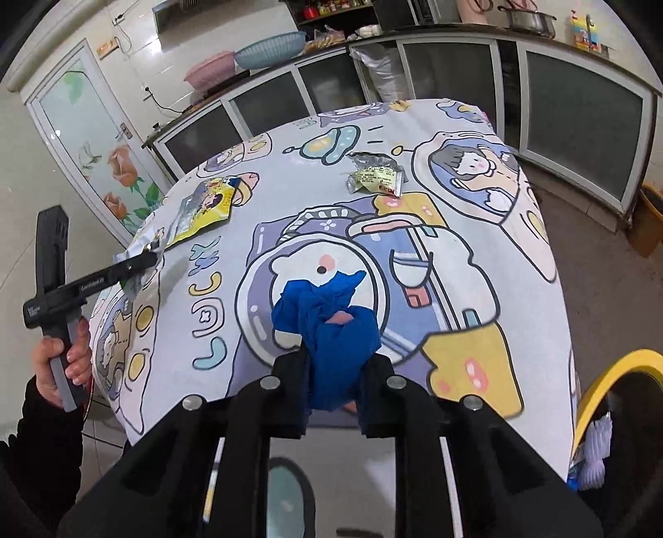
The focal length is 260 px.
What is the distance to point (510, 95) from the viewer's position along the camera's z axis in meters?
0.731

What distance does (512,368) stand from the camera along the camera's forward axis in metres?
0.143

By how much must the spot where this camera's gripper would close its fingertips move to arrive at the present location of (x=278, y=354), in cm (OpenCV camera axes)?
(-4.8, 4.0, 8.6)

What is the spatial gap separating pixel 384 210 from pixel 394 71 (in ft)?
4.981

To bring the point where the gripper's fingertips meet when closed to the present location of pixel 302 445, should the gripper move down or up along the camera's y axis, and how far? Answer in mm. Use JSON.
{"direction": "down", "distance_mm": 94}

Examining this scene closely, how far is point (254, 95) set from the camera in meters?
1.197

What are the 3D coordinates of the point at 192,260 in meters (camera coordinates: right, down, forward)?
(-0.218, -0.014, 0.361)

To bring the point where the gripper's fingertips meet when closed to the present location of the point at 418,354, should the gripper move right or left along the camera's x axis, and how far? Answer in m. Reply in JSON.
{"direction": "right", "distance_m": 0.066}

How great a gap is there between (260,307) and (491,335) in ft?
0.717

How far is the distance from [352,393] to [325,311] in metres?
0.038

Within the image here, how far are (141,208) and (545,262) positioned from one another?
2361mm

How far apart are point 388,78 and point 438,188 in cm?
151.2

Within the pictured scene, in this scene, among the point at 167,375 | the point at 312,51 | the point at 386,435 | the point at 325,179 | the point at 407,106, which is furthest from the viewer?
the point at 312,51

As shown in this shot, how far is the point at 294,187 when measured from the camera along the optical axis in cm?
39.2

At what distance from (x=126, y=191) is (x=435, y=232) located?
223.6 centimetres

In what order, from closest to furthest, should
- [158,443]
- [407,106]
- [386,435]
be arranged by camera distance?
1. [158,443]
2. [386,435]
3. [407,106]

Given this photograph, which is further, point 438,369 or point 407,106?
point 407,106

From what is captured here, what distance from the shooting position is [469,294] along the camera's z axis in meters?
0.194

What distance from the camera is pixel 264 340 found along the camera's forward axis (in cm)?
23.0

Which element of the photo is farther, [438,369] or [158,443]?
[438,369]

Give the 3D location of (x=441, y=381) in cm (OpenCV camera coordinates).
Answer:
(8.0, 8.1, 15.9)

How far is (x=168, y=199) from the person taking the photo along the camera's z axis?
23.61 inches

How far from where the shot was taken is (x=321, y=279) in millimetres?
256

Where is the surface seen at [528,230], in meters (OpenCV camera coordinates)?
(0.213, -0.042, 0.212)

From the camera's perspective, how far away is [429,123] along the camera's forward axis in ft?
1.331

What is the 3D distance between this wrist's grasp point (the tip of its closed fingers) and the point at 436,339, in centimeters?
9.8

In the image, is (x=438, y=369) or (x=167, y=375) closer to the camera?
(x=438, y=369)
